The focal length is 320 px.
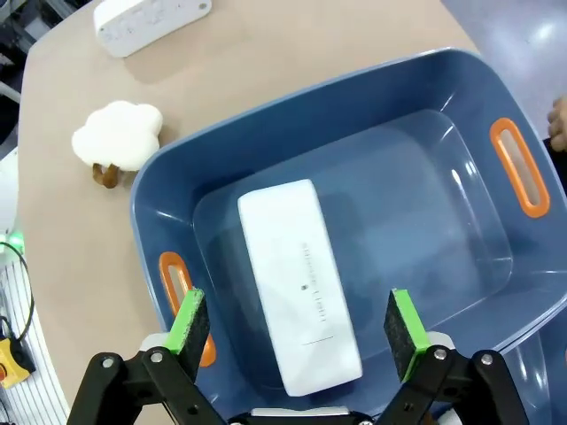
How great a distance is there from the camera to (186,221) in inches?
10.39

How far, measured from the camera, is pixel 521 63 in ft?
3.858

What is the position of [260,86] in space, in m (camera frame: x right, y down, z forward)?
(-0.024, -0.133, 0.303)

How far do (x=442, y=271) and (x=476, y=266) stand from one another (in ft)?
0.109

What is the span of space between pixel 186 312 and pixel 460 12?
6.084 ft

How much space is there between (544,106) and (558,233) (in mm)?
1540

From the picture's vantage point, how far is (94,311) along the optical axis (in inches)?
11.15

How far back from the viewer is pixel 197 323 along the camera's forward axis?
0.123 meters

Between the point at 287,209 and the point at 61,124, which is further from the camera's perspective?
the point at 61,124

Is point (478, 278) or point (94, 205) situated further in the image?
point (94, 205)

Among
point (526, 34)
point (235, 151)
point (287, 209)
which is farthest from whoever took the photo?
point (526, 34)

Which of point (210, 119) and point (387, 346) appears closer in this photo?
point (387, 346)

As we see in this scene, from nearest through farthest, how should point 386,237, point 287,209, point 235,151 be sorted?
point 287,209, point 235,151, point 386,237

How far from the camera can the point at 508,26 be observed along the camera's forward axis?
1.211 m

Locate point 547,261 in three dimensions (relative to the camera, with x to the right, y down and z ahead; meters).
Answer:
(0.204, 0.033, 0.187)

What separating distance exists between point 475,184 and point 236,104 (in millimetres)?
239

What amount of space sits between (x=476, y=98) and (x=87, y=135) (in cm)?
35.5

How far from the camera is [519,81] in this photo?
1165 mm

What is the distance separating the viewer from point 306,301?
182mm

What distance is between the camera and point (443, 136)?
0.862ft

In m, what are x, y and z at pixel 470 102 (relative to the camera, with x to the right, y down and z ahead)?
(0.154, -0.096, 0.222)

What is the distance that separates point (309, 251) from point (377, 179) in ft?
0.376

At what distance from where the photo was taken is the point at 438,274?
24.6 centimetres
